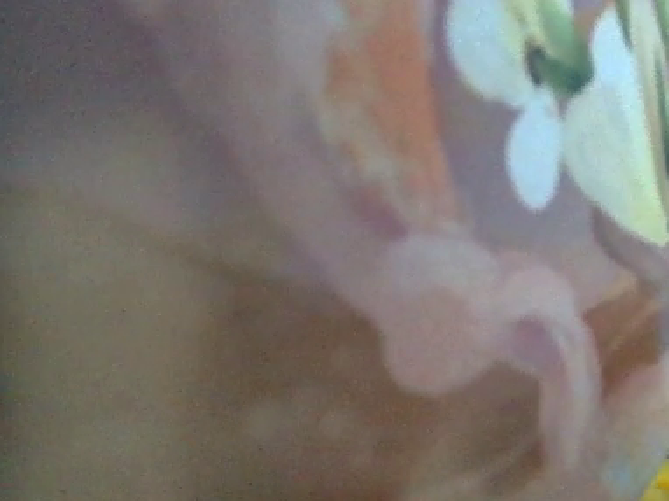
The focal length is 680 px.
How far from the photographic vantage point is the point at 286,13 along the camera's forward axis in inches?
1.62

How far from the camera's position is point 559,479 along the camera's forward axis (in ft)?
0.19

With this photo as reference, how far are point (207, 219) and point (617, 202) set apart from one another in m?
0.04

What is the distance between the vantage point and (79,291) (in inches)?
1.49

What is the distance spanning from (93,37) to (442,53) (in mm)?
25

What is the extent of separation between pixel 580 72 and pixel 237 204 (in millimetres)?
36

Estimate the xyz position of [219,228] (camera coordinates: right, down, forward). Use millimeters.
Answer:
(-7, -1, 41)

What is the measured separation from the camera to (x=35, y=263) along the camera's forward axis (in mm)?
37

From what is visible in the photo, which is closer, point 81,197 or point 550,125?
point 81,197

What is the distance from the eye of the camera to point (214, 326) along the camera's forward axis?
0.137 ft

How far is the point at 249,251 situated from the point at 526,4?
3.2 centimetres

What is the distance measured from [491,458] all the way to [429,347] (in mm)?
11

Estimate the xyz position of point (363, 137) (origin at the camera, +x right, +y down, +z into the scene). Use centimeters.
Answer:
(0.2, -0.8, 4.6)

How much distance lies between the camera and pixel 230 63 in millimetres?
40

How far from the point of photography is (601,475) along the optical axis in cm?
6.3

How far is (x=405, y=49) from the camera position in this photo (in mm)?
48

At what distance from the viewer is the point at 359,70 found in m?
0.04

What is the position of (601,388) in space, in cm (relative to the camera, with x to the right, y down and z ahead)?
(2.5, 1.3, 6.2)
